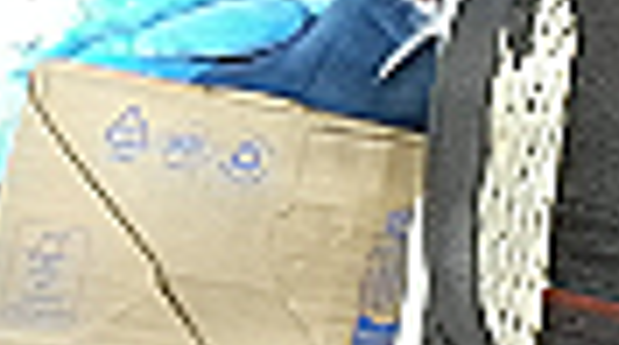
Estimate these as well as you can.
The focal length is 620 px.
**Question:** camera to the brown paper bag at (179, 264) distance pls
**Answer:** 229 mm

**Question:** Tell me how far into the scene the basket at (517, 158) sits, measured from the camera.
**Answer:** 224 mm

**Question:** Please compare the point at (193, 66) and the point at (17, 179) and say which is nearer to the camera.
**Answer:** The point at (17, 179)

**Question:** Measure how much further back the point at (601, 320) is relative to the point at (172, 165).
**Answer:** 84 mm

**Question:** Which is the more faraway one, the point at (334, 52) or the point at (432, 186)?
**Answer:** The point at (334, 52)

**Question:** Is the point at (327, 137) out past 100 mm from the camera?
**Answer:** Yes

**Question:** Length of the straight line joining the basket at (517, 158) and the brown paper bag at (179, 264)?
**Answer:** 129 mm

